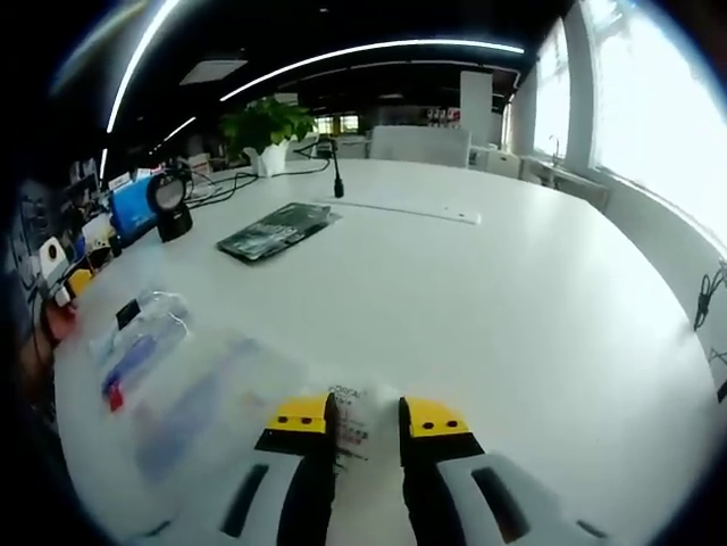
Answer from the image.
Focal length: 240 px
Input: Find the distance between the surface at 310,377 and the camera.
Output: approx. 0.140 m
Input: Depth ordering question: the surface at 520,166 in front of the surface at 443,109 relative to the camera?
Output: yes
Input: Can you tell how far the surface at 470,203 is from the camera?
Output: approx. 0.416 m
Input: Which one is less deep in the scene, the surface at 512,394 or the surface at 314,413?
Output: the surface at 314,413
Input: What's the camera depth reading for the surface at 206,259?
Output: approx. 0.265 m
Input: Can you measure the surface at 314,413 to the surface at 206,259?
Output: approx. 0.287 m
